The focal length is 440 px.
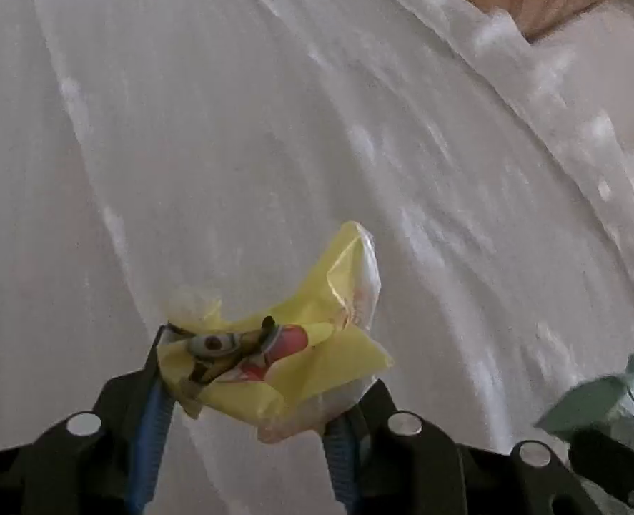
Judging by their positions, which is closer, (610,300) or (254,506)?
(254,506)

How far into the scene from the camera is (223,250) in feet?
0.710

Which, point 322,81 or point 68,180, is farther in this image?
point 322,81

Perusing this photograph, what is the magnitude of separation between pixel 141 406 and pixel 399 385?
5.95 inches

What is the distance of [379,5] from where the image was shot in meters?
0.313

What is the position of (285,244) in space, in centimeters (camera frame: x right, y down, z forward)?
(-1.6, -0.7, 22.3)

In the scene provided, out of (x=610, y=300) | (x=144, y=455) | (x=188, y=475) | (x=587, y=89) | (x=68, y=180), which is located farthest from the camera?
(x=587, y=89)

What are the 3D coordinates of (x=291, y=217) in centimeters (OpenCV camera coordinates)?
(-1.3, -2.1, 22.9)

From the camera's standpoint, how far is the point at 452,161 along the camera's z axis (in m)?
0.262

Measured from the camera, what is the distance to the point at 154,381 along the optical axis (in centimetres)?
8.8

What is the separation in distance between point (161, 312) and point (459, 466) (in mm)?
164

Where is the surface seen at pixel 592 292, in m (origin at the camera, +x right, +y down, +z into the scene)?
(0.182, 0.024, 0.246)

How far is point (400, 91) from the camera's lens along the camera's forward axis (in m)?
0.277

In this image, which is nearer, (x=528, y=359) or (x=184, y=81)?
(x=528, y=359)

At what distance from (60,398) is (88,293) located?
2.14 inches

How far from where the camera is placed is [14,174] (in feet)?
0.686

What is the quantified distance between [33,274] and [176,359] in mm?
154

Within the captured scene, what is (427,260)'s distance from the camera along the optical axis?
233mm

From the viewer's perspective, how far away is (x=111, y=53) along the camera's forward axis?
25.2cm

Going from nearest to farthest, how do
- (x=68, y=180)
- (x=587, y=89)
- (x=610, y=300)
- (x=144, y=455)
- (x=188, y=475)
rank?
(x=144, y=455) < (x=188, y=475) < (x=68, y=180) < (x=610, y=300) < (x=587, y=89)

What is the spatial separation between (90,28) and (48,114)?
0.085m

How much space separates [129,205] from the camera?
8.49 inches

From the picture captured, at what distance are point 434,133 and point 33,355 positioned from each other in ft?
0.863
